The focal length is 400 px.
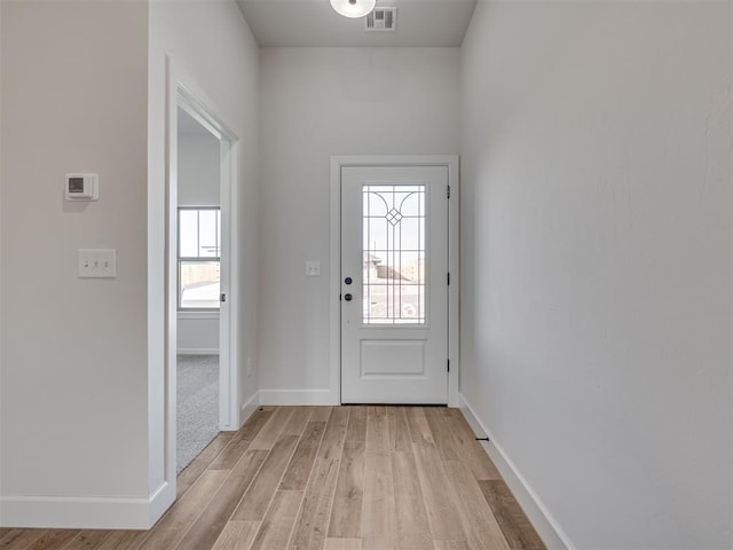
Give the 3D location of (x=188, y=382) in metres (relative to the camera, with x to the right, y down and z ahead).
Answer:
(-1.83, 1.10, 4.07)

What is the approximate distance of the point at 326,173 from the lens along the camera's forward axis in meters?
3.31

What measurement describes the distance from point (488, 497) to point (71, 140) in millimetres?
2554

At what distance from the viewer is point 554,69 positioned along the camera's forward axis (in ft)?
5.23

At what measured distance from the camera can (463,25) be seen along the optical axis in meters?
3.03

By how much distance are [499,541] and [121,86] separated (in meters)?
2.51

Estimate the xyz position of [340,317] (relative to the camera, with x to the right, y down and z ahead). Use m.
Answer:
(-0.22, 0.36, 3.31)

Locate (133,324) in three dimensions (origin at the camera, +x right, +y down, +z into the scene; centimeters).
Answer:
(-102, 22, 174)

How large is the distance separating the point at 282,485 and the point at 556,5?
2532 mm

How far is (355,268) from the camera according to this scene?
3.31 metres

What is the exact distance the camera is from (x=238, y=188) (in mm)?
2824

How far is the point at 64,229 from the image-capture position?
175 cm

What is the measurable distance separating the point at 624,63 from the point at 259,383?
122 inches

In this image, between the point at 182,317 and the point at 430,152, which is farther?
the point at 182,317

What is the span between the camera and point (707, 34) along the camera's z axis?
86 centimetres

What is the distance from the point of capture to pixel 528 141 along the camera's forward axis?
73.8 inches

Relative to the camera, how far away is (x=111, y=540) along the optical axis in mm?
1659

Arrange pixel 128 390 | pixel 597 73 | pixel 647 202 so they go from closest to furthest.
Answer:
pixel 647 202 < pixel 597 73 < pixel 128 390

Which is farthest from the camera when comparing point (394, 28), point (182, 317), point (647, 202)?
point (182, 317)

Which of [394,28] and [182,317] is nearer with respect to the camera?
[394,28]

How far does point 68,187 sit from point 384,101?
7.85ft

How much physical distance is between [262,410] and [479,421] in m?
1.68

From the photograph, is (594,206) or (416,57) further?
(416,57)
